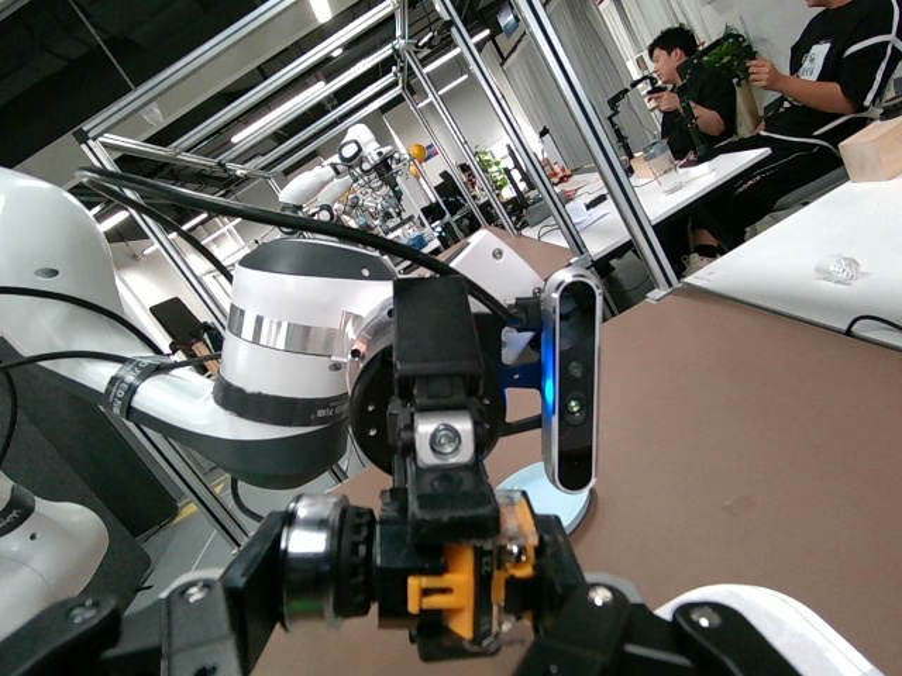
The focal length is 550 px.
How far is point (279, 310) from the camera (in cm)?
31.9
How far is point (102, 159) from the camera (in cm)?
171.9
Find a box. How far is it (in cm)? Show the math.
Pixel: (871, 154)
Edges: (870, 124), (870, 180)
Size in pixels = 180 - 124 = 56 px
Real size ~ 12.2 cm
Depth = focal length * real size / size in pixels = 550 * 12.2 / 56 = 119.8 cm
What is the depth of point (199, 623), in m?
0.10
